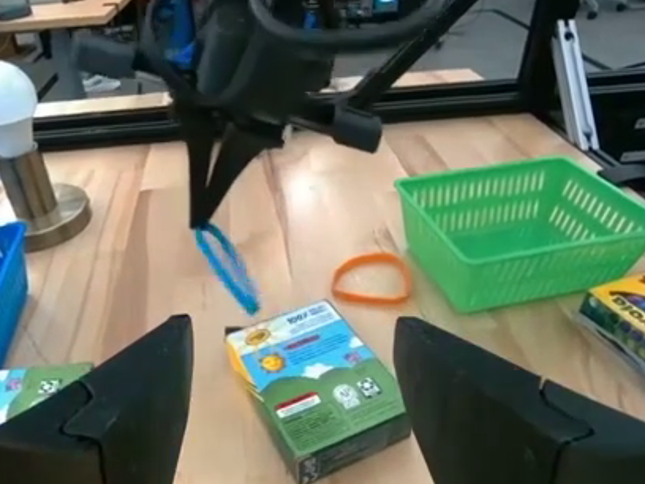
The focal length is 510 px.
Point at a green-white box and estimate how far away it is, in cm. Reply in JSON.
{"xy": [318, 380], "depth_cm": 28.5}
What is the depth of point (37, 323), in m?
0.380
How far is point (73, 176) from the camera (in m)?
0.571
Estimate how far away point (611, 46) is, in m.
3.277
